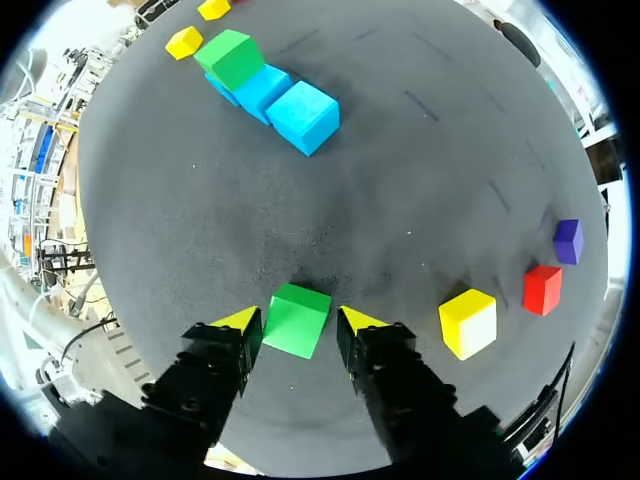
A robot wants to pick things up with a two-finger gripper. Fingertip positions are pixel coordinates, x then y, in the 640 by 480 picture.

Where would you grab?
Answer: [[261, 299], [341, 325]]

